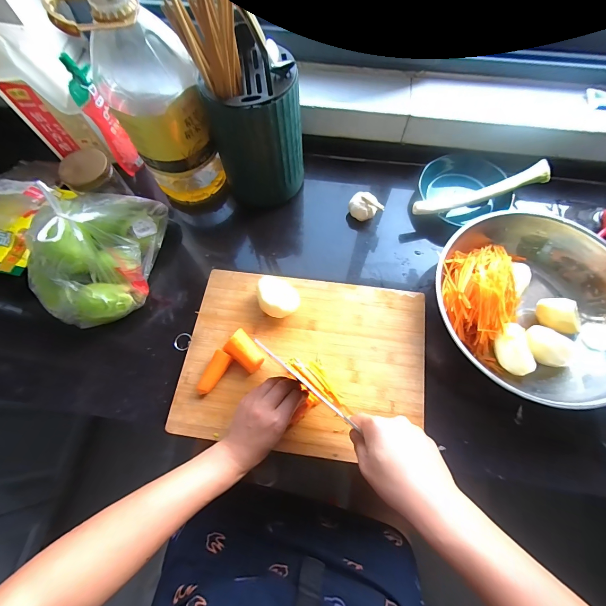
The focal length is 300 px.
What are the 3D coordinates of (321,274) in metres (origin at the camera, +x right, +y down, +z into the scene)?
(0.034, -0.053, 0.555)

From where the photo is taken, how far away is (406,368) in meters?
0.469

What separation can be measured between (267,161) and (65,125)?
0.403 metres

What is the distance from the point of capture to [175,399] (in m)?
0.453

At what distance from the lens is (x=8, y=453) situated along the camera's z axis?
0.738 metres

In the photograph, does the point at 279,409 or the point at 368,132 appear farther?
the point at 368,132

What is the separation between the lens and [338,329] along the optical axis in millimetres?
492

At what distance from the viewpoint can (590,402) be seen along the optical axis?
0.399m

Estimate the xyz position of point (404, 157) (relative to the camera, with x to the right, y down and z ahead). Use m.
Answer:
(0.215, -0.308, 0.642)

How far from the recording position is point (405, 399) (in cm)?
45.2

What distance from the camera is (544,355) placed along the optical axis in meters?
0.459

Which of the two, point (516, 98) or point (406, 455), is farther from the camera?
point (516, 98)

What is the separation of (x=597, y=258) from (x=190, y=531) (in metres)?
0.767

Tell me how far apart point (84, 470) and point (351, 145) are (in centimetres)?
127.3

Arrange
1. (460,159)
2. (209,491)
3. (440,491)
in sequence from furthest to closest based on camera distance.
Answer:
(460,159), (209,491), (440,491)

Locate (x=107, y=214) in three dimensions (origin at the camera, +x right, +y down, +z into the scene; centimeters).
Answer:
(-30.4, -13.8, 47.1)

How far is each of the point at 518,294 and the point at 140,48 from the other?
0.660m

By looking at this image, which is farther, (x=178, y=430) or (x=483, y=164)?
(x=483, y=164)

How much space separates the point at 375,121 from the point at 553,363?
0.533 m

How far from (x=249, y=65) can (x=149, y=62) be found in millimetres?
139

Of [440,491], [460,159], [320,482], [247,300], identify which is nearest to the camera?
[440,491]

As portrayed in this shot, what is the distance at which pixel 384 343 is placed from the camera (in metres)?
0.485

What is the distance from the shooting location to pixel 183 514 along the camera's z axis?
0.330 metres
